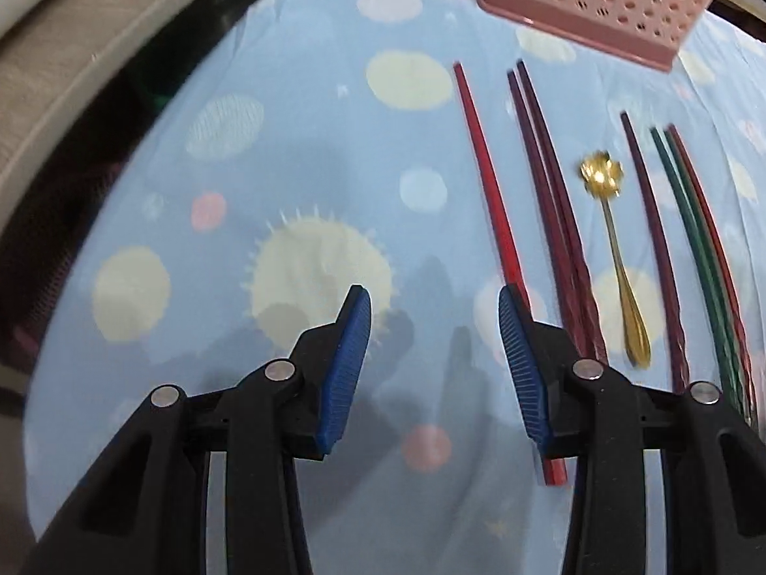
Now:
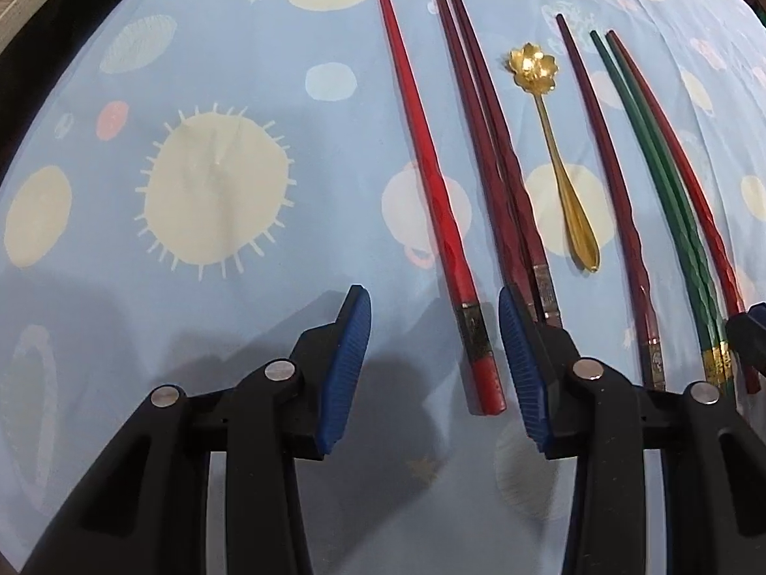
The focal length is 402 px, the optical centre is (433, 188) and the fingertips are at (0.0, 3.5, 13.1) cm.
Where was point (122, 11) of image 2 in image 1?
[203, 84]
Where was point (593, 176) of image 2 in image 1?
[649, 279]
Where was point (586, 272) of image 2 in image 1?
[638, 367]
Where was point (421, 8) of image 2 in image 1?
[501, 108]
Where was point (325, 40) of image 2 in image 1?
[413, 142]
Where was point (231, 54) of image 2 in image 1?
[326, 153]
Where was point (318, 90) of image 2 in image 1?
[413, 198]
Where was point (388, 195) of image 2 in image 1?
[479, 305]
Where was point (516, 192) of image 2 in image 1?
[585, 298]
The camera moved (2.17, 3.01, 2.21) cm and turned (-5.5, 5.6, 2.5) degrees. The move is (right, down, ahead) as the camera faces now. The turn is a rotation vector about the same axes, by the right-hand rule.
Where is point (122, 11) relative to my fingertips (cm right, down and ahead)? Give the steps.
Same point in image 1: (203, 84)
Lens distortion: too large to triangulate
Estimated depth ~ 17.1 cm
Right of the camera ~ -18.8 cm
Down from the camera ~ -10.7 cm
From the fingertips = (right, down, depth) - fingertips = (-18.8, -10.7, 17.1) - (0.0, 3.5, 13.1) = (-18.8, -14.2, 4.0) cm
Between the fingers? no
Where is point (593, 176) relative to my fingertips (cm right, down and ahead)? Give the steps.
Same point in image 1: (649, 279)
Lens distortion: too large to triangulate
Estimated depth ~ 17.6 cm
Right of the camera ~ 7.4 cm
Down from the camera ~ -0.5 cm
From the fingertips = (right, down, depth) - fingertips = (7.4, -0.5, 17.6) - (0.0, 3.5, 13.1) = (7.4, -4.0, 4.5) cm
Between the fingers? no
